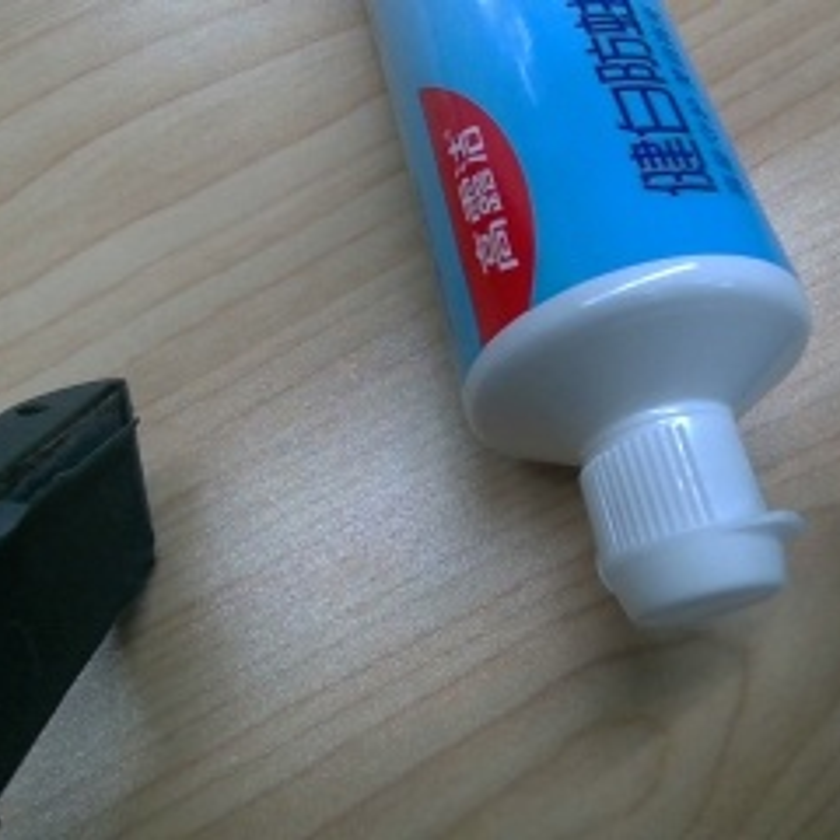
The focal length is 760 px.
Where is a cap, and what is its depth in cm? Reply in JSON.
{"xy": [691, 537], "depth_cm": 6.9}
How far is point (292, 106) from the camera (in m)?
0.124
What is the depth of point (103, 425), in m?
0.076
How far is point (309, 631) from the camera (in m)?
0.092
